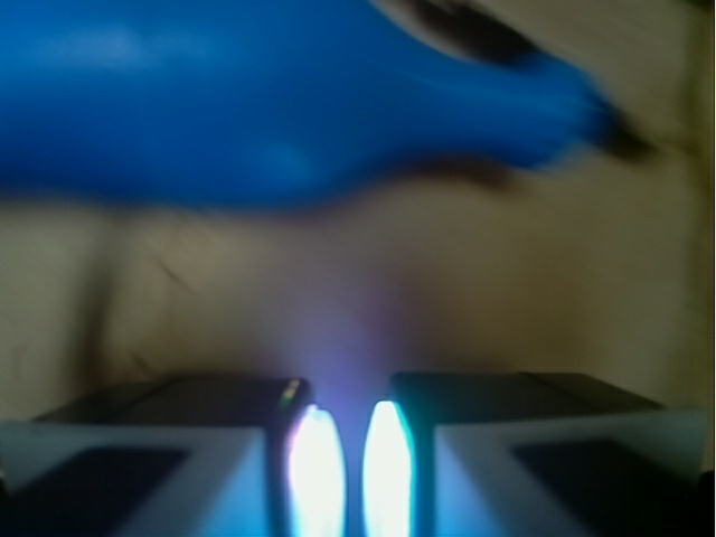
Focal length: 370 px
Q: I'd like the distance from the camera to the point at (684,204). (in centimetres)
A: Approximately 8.1 cm.
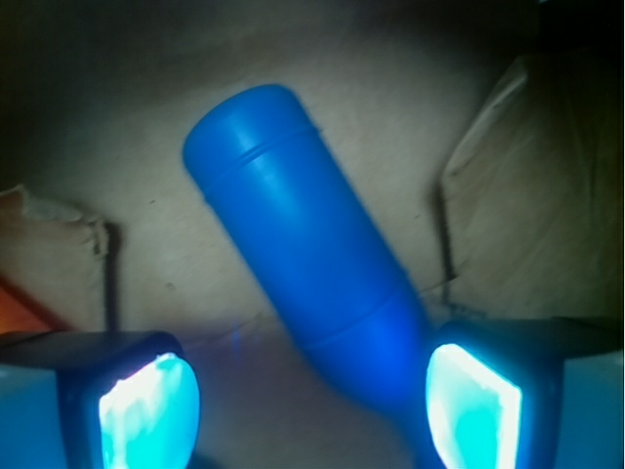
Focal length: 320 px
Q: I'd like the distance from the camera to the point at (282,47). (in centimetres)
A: Approximately 9.5 cm.
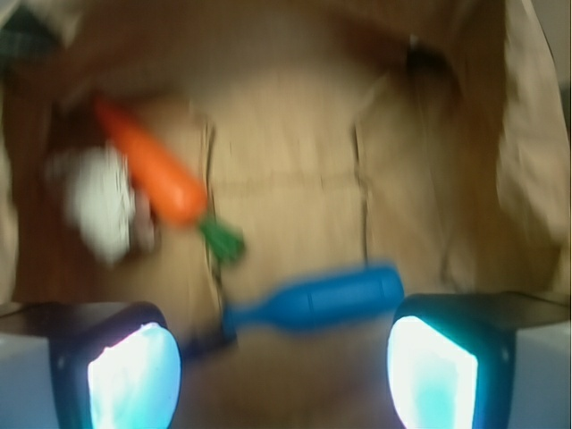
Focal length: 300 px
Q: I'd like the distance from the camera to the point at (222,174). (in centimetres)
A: Approximately 20.0 cm.
